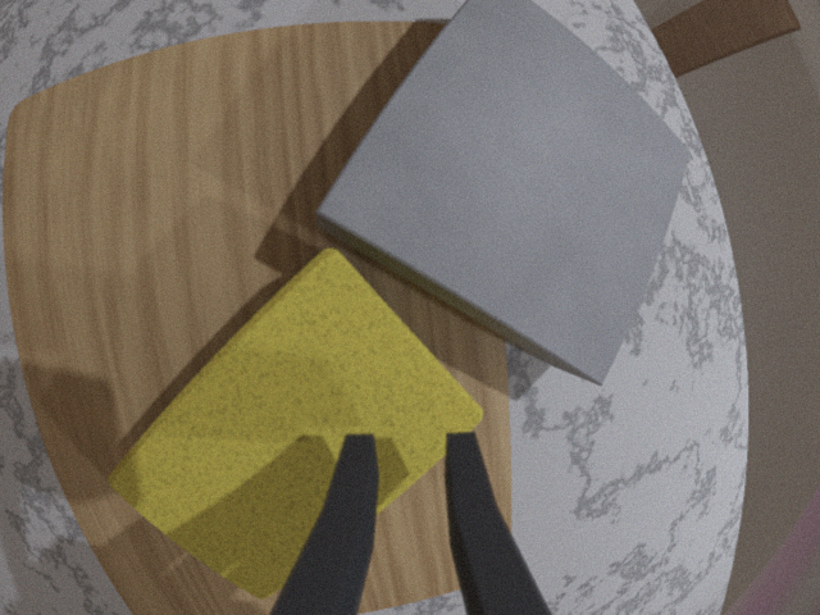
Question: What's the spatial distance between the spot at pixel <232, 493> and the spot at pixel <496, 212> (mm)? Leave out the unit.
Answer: 122

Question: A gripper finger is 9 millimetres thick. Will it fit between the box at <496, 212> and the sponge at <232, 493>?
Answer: no

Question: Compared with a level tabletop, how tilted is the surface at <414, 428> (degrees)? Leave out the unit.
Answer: 0

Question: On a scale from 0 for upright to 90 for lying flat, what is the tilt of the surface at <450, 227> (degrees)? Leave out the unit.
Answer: 90

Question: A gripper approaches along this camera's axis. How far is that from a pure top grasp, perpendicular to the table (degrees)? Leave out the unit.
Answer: 15

